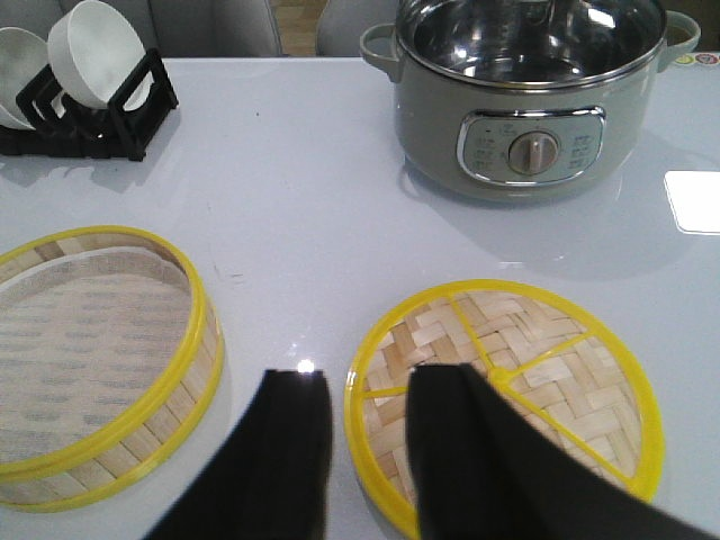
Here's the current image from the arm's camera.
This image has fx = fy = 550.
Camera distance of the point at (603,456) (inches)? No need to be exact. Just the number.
14

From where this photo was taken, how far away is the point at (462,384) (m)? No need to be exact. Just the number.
0.10

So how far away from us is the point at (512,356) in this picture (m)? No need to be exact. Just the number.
0.40

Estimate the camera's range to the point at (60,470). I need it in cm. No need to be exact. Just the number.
35

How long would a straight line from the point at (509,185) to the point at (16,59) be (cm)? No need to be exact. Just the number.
59

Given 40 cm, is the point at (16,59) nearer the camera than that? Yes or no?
no

